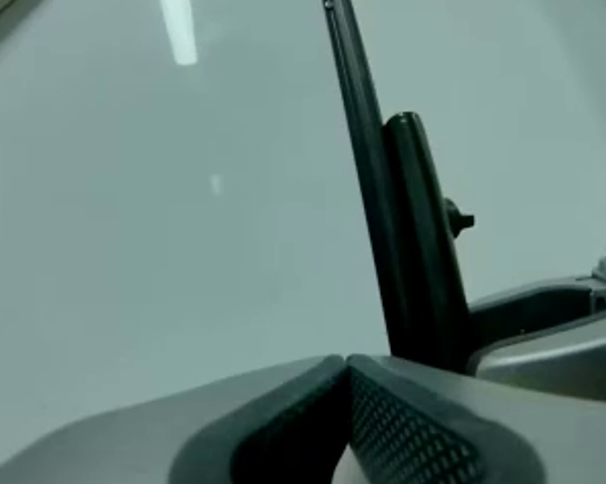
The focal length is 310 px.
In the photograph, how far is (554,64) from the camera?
22.43 inches

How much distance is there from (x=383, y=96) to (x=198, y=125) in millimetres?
366

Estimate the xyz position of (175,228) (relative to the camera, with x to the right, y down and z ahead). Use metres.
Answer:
(-0.214, -0.019, 0.505)

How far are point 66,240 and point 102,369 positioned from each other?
0.229 meters

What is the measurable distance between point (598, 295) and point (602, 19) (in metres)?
1.269

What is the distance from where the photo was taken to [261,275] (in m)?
0.503

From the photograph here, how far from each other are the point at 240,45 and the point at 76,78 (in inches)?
14.87

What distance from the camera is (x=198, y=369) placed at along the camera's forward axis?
472 mm

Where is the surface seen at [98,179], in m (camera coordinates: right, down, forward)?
(-0.378, -0.104, 0.513)

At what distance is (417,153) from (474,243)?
47.0cm

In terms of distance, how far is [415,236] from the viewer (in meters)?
0.137

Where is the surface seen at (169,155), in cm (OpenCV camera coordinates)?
(-24.3, -15.1, 52.5)

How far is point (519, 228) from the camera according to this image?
0.523m

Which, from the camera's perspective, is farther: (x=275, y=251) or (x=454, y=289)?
(x=275, y=251)

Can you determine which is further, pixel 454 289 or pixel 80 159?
pixel 80 159

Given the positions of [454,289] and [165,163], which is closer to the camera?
[454,289]

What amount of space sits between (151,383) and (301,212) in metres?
0.374

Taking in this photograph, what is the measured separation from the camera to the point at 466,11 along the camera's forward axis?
1.938 ft

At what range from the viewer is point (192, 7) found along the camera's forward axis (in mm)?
582

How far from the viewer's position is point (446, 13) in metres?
0.588

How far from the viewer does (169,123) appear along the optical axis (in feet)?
1.756
